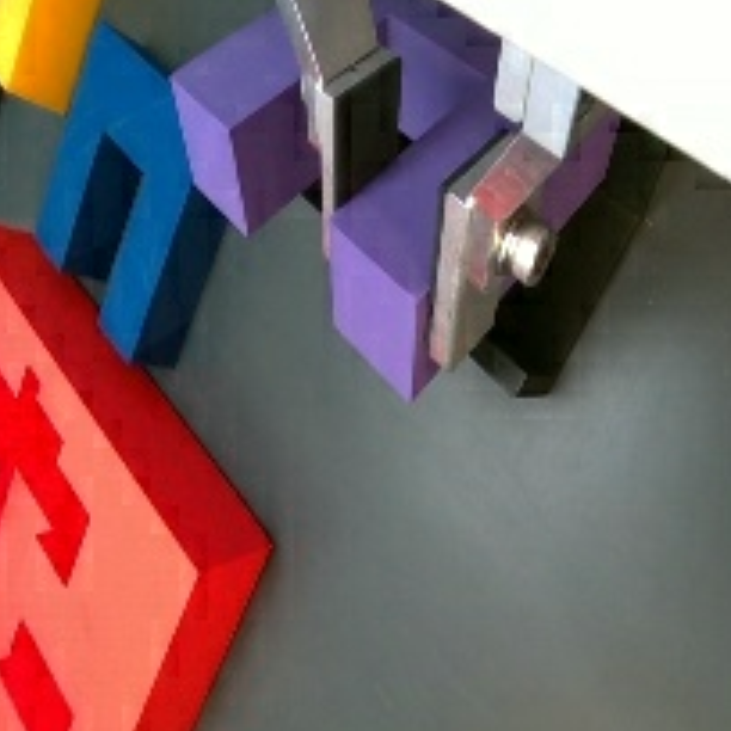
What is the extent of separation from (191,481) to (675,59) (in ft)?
0.811

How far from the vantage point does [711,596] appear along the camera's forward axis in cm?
18.8

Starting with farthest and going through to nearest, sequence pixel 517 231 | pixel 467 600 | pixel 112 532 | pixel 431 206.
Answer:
pixel 112 532
pixel 467 600
pixel 431 206
pixel 517 231

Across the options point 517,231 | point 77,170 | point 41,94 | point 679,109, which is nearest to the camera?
point 679,109

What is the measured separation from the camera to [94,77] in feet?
0.989

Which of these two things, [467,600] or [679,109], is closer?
[679,109]

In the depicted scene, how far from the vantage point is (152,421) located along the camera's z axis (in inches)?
11.34

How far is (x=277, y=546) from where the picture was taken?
27.5 cm

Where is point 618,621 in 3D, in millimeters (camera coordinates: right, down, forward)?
(93, 71, 201)

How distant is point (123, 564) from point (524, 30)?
0.240 metres

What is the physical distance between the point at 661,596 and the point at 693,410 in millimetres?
51

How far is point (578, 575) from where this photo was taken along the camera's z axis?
8.21 inches

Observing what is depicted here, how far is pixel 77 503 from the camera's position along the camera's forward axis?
1.014 ft

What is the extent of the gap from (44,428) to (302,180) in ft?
0.737

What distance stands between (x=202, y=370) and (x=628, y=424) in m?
0.208

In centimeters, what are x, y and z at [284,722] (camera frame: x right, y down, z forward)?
(-4.0, 13.2, 27.1)

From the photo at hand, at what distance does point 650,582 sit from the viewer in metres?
0.197

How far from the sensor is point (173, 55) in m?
0.316

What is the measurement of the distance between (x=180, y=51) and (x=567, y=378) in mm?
245

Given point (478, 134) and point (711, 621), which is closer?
point (478, 134)

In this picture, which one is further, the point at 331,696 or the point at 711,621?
the point at 331,696

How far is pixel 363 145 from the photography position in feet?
0.487

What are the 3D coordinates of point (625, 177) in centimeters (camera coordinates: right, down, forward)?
(9.0, -4.9, 19.5)
